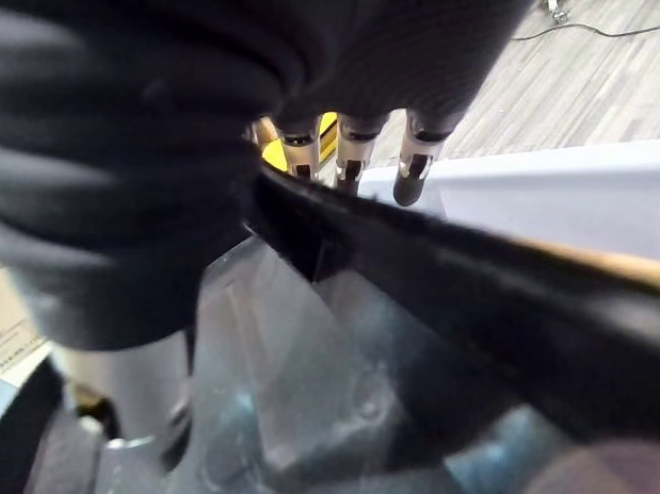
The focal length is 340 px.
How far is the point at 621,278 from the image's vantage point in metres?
0.06

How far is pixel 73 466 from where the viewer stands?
0.06 meters

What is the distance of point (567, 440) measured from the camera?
0.07 meters

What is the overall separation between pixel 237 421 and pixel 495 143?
1142 millimetres

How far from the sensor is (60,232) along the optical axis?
2.07 inches

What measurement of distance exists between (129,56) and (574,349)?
0.09 m

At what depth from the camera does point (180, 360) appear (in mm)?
66

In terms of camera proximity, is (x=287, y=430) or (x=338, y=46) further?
(x=287, y=430)

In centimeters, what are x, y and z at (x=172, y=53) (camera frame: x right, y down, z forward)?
(-2.3, -2.8, 5.0)

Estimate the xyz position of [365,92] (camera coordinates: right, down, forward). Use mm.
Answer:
(9, -39, 87)

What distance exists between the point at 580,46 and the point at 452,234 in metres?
1.48

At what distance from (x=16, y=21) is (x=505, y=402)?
0.360ft

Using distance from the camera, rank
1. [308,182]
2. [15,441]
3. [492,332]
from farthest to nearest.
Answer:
[308,182] > [492,332] > [15,441]

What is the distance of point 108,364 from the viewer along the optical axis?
0.189 feet

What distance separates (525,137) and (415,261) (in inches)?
43.30

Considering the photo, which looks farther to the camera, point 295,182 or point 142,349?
point 295,182

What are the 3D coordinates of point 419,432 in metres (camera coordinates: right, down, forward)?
(0.025, 0.051, 0.092)

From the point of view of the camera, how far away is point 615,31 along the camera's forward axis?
111.3cm

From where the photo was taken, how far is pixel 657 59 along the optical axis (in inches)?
36.25

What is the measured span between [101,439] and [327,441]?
2.73 inches

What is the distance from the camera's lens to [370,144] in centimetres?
13.0

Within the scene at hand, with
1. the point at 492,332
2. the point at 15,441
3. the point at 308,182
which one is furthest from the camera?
the point at 308,182

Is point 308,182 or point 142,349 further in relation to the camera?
point 308,182
